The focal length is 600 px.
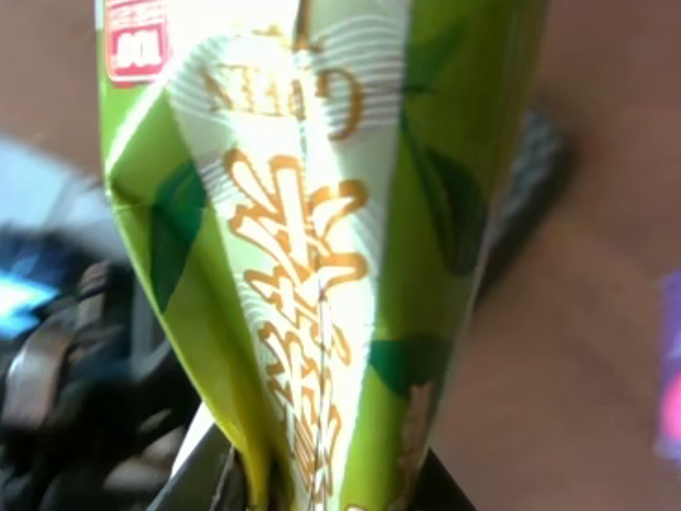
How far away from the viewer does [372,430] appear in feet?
0.220

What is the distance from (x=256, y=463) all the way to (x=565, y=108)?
641 millimetres

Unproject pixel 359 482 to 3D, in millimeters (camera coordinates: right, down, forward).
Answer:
(2, 26, 70)

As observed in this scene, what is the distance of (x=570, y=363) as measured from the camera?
1.670 feet

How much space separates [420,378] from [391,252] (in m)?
0.015

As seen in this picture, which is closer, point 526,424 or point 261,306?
point 261,306

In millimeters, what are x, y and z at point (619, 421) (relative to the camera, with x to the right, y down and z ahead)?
(204, 121, 455)

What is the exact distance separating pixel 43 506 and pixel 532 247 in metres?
0.466

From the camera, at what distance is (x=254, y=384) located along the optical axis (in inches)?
3.09

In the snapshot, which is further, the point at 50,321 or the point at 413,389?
the point at 50,321

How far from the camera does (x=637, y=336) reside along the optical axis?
0.470 m

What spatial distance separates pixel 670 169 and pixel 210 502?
533mm

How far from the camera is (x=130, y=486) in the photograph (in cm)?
34.7

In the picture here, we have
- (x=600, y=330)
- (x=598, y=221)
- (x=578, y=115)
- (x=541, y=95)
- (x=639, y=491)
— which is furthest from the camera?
(x=541, y=95)

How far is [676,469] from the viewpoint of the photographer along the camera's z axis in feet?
1.350

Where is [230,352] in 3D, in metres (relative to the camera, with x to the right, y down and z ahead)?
(-0.014, 0.013, 0.078)

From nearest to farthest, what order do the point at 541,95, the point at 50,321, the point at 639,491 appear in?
the point at 50,321
the point at 639,491
the point at 541,95

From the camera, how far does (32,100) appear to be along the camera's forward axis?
2.724ft

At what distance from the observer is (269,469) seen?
0.267 ft

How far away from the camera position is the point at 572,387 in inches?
19.63

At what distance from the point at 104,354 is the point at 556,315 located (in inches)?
14.85

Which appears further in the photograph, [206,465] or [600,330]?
[600,330]

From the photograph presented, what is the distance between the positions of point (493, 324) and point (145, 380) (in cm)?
33.8
